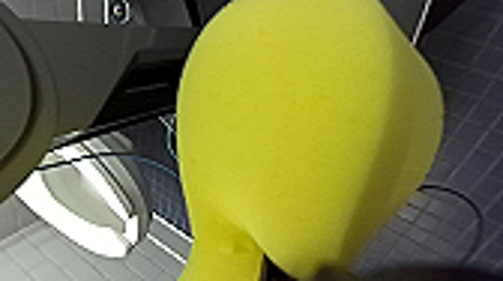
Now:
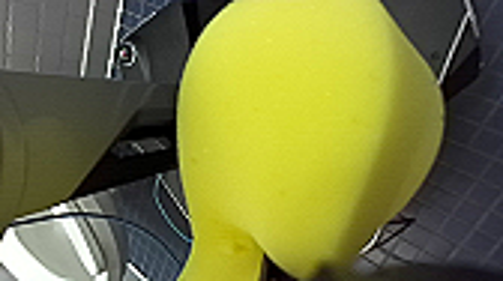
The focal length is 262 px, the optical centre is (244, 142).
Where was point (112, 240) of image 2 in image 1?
[136, 188]
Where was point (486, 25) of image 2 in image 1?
out of view
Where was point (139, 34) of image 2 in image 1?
out of view
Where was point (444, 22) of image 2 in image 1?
out of view
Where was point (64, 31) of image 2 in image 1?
out of view
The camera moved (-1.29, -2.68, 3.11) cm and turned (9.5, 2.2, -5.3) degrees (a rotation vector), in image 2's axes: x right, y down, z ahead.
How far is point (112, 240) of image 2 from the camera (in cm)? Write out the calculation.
Match in image 1: (136, 188)
Lens distortion: small
Corrected for the turn = (136, 188) rotated by (-9.5, -2.2, 5.3) degrees = (113, 224)
Shift in y = 224 - 240 = -16 px
Pixels from centre = 224 - 142 = 82 px
Depth = (focal length × move down - pixels from centre × move ahead) / shift = (262 × (-2.68) - 82 × 3.11) / (-16) = (-702.16 - 255.02) / (-16) = -957.18 / (-16) = 59.8 cm
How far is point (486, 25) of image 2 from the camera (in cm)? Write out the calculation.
Match in image 1: out of view, so can't triangulate
Depth ≈ 53.0 cm
